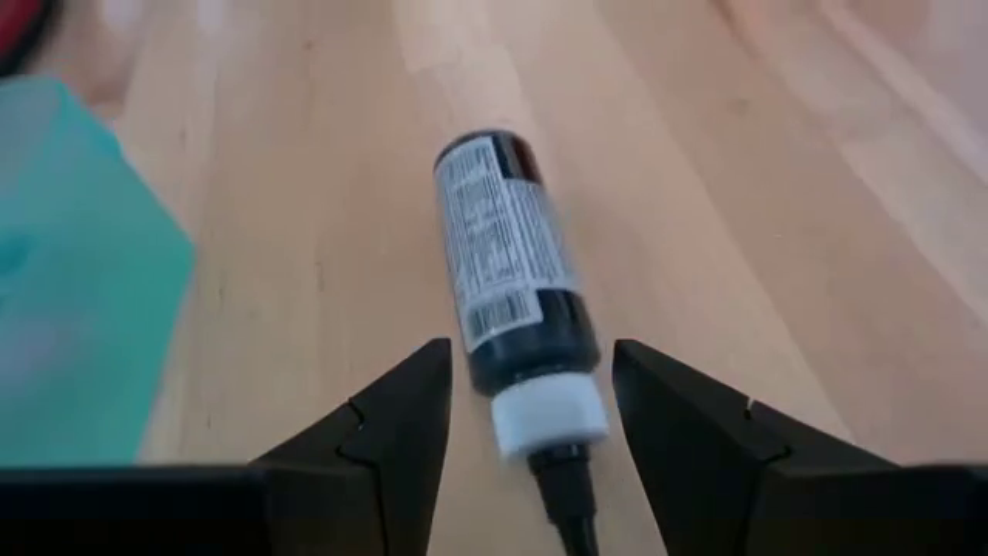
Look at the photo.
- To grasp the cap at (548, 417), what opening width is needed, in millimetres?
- 15 millimetres or so.
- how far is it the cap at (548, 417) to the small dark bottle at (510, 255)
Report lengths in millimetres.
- Estimated: 41 millimetres.
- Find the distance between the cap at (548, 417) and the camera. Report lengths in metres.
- That's 0.111 metres.
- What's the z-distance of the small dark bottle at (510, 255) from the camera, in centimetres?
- That's 12.8 centimetres.
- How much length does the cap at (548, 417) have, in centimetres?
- Looks like 2.6 centimetres.
